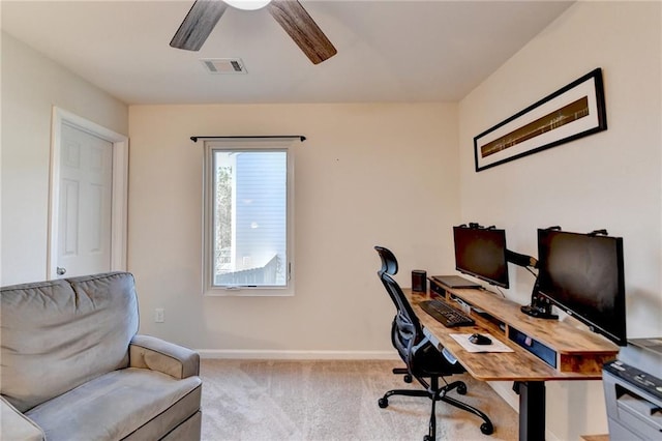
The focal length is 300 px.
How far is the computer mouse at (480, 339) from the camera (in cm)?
146.5
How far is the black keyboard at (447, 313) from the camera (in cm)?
186.6
